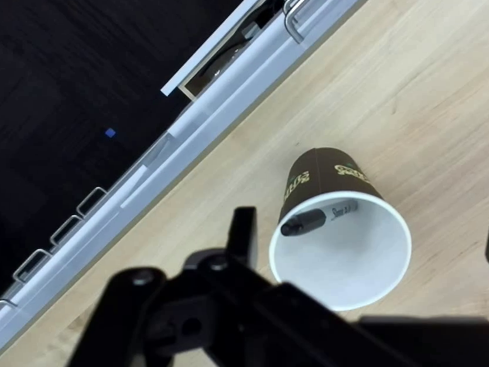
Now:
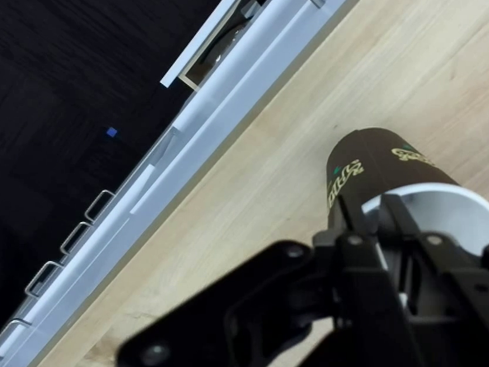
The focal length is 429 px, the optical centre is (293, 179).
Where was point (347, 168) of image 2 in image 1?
[299, 177]
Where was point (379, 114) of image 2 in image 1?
[333, 137]
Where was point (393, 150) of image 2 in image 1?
[335, 166]
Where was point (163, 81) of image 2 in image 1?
[163, 90]
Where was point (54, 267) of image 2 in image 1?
[43, 255]
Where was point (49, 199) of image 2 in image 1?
[43, 191]
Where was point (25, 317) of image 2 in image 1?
[12, 298]
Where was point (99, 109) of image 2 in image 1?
[100, 110]
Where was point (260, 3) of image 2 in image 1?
[260, 26]
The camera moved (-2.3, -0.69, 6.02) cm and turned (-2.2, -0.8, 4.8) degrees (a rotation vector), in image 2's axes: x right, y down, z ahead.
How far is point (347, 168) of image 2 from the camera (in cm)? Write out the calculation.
Match in image 1: (299, 177)
Lens distortion: small
Corrected for the turn = (299, 177) rotated by (2.2, 0.8, -4.8) degrees = (304, 160)
Parallax in x = 304 - 347 = -43 px
Pixels from centre = 304 - 293 = 11 px
Depth = (focal length · move right - pixels from centre · move ahead) / parallax = (429 · (-2.3) - 11 · 6.02) / (-43) = (-986.7 - 66.22) / (-43) = -1052.92 / (-43) = 24.5 cm
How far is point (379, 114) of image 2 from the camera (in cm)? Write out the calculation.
Match in image 1: (333, 137)
Lens distortion: small
Corrected for the turn = (333, 137) rotated by (2.2, 0.8, -4.8) degrees = (335, 117)
Parallax in x = 335 - 379 = -44 px
Pixels from centre = 335 - 293 = 42 px
Depth = (focal length · move right - pixels from centre · move ahead) / parallax = (429 · (-2.3) - 42 · 6.02) / (-44) = (-986.7 - 252.84) / (-44) = -1239.54 / (-44) = 28.2 cm
